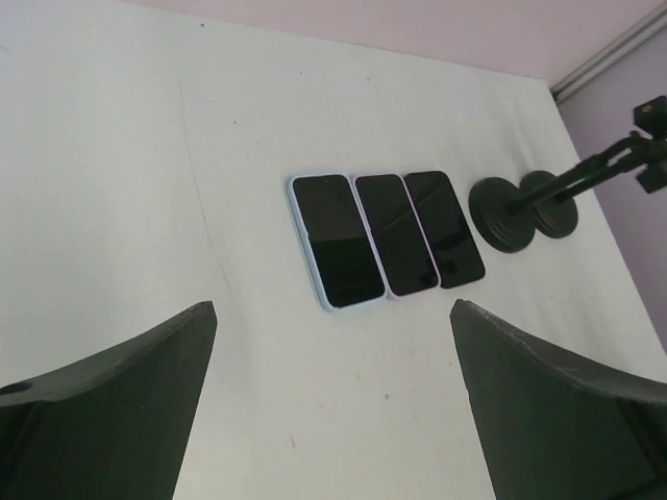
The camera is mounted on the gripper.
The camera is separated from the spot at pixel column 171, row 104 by 0.409 m.
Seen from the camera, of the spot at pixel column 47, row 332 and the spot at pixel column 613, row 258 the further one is the spot at pixel column 613, row 258.
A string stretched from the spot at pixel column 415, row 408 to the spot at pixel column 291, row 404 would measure 0.133 m.
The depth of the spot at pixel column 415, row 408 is 0.412 m.
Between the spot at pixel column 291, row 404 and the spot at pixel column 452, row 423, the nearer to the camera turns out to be the spot at pixel column 291, row 404.
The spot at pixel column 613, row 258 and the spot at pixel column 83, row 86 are 0.761 m apart.
